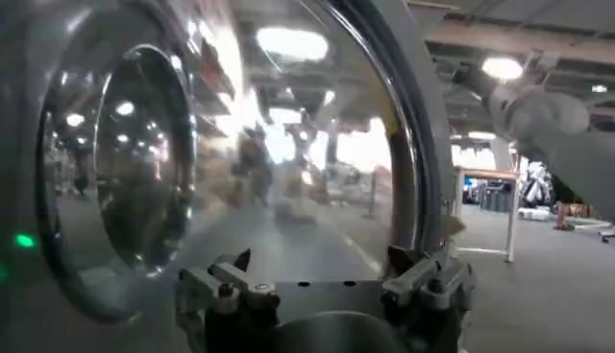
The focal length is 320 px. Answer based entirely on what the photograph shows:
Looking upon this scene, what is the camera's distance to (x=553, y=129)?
0.48 metres

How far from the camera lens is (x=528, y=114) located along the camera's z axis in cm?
51.4

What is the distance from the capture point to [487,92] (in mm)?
617

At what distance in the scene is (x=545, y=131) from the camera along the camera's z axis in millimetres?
486

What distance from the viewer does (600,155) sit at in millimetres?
414

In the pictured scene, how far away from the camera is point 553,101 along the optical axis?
49.9 centimetres

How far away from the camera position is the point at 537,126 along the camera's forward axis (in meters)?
0.50
